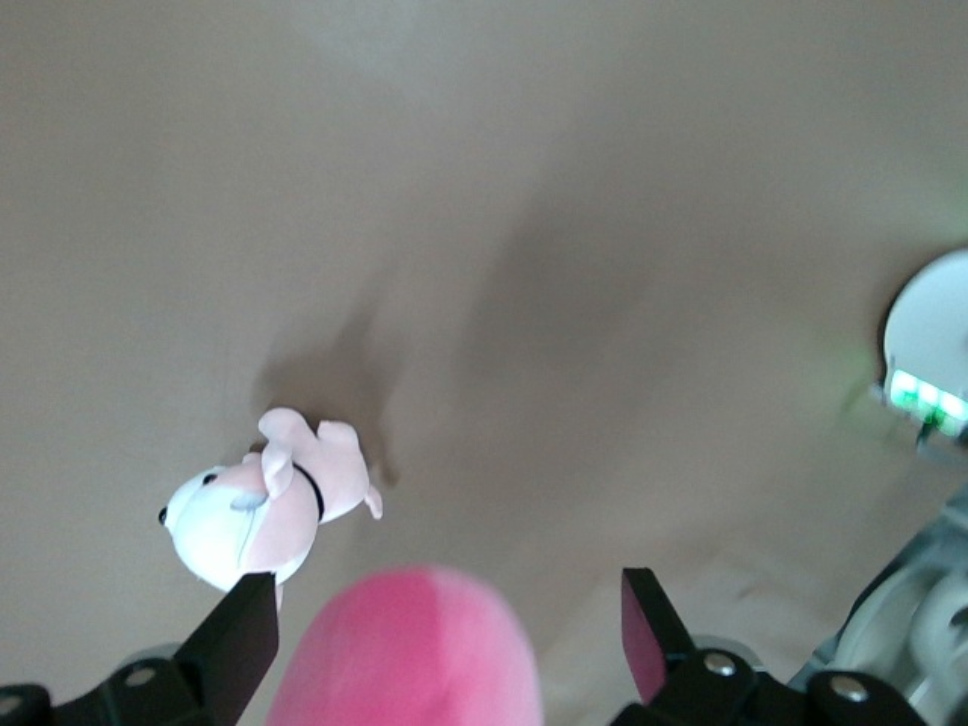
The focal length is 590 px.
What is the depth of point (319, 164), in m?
0.486
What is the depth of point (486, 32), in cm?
46.1
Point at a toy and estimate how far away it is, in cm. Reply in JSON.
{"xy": [244, 518], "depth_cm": 42.9}
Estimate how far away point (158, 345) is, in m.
0.532
